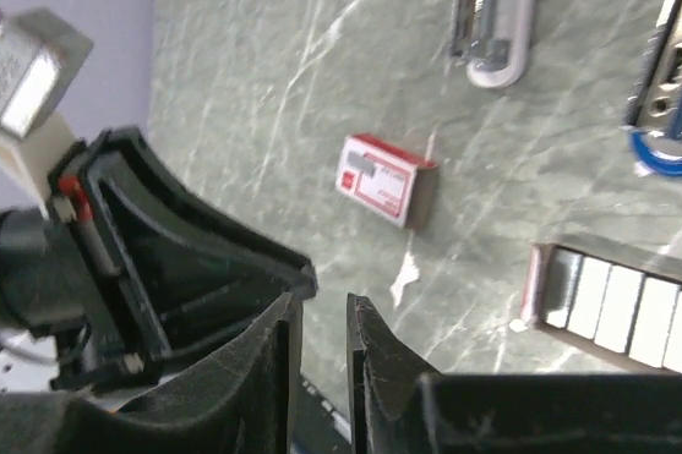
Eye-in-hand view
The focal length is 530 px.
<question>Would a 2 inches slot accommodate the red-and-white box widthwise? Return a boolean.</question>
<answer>true</answer>
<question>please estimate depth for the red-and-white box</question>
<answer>12.3 inches</answer>
